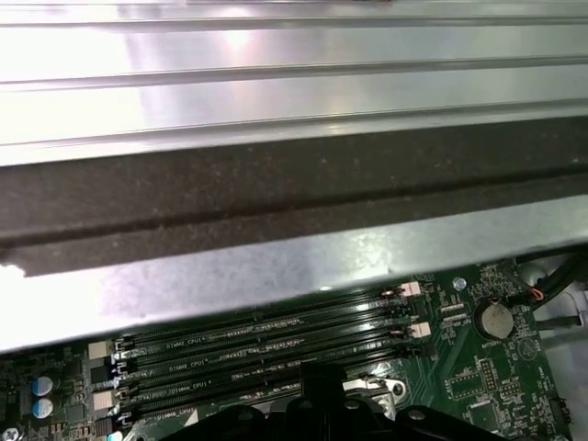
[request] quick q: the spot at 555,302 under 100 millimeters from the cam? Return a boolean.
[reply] False
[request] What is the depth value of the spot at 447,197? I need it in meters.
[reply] Approximately 0.048 meters.
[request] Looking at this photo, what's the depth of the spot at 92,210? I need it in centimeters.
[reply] Approximately 3.8 centimeters.
